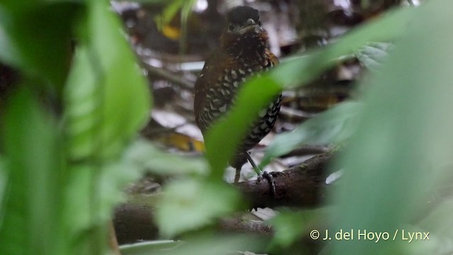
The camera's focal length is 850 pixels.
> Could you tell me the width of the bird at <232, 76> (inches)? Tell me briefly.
Around 2.9 inches across.
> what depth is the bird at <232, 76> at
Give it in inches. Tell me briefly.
Close to 27.8 inches.
